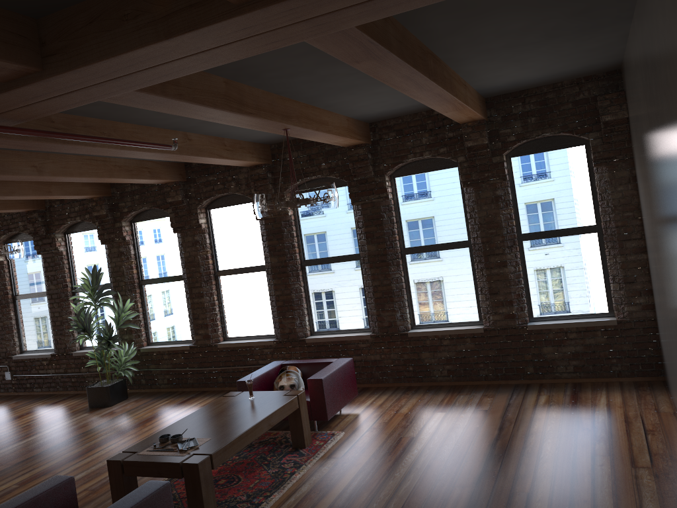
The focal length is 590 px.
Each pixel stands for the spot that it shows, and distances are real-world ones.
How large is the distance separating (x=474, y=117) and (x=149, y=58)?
435cm

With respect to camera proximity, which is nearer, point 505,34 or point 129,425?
point 505,34

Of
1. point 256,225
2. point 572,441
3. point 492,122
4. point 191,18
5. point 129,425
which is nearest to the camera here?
point 191,18

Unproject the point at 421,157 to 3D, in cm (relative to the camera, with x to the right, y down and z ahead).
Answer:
(102, -86, 722)

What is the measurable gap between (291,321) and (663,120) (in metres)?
5.58

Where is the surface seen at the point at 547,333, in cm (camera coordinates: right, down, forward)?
(242, 123, 678)

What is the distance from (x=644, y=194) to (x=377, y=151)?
3.10 m

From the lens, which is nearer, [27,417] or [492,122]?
[492,122]

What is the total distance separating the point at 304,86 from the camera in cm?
516

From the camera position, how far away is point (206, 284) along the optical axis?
8687mm

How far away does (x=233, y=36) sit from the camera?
109 inches

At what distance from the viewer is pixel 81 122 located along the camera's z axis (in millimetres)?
5069

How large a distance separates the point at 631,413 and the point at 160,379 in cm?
659

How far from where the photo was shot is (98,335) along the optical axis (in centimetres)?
857

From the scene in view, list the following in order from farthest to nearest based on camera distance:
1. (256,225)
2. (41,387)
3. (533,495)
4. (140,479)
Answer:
(41,387)
(256,225)
(140,479)
(533,495)

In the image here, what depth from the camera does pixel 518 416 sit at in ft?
19.2

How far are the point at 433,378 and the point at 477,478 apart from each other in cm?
271

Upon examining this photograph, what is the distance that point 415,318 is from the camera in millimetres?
7578

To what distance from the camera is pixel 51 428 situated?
783 centimetres

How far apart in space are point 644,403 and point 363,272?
11.5 ft

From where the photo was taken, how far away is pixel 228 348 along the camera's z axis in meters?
8.55

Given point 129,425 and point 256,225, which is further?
point 256,225

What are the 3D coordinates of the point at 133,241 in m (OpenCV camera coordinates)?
(-3.28, 0.24, 9.35)
